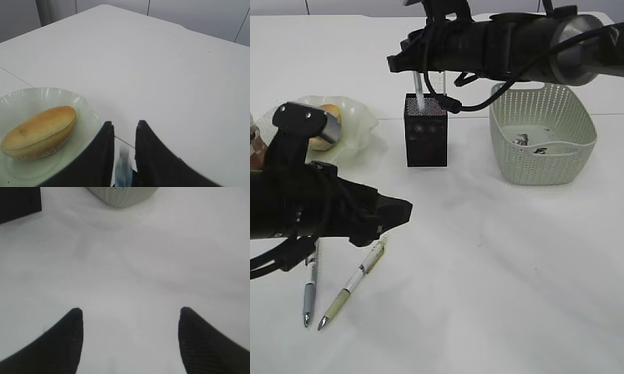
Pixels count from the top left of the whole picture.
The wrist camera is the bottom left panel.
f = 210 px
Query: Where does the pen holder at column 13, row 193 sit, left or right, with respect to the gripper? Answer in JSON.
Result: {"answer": "left"}
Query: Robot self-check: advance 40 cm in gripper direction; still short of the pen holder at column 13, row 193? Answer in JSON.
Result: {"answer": false}
